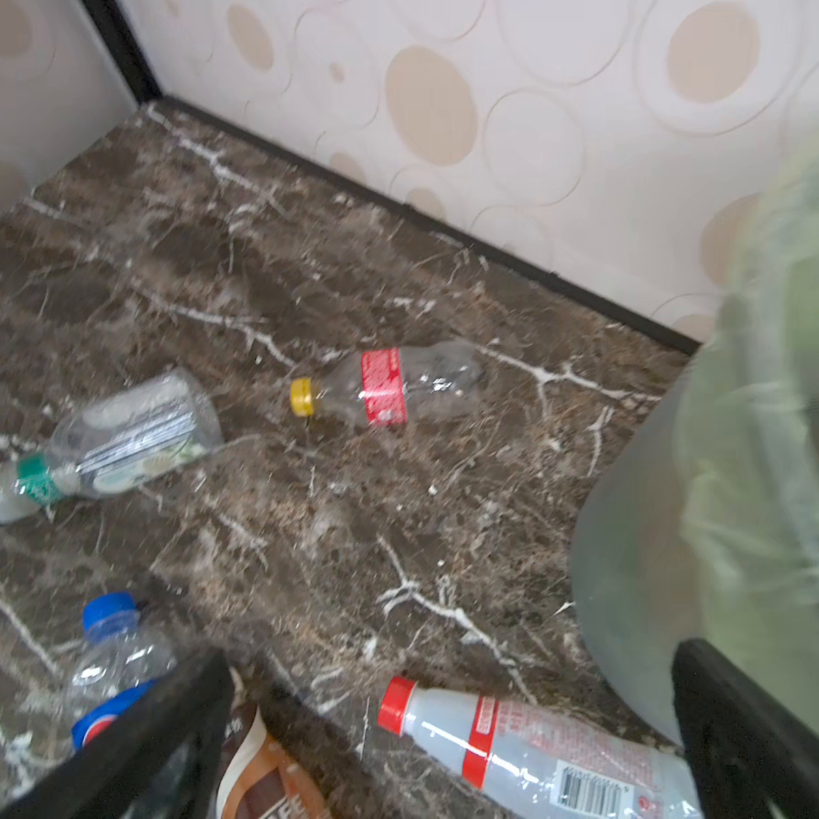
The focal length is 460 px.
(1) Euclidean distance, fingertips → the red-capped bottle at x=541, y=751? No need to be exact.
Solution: Approx. 9 inches
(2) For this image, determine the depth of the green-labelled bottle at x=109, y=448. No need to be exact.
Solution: Approx. 14 inches
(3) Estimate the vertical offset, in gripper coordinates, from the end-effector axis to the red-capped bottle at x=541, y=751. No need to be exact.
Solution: Down: 8 inches
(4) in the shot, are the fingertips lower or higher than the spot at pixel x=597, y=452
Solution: Lower
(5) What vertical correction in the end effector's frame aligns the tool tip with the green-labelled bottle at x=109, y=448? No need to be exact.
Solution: Down: 4 inches
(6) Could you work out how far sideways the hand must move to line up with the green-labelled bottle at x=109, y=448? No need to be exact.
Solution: Left: 10 inches
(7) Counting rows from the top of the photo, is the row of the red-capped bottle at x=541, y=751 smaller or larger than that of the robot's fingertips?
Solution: Larger
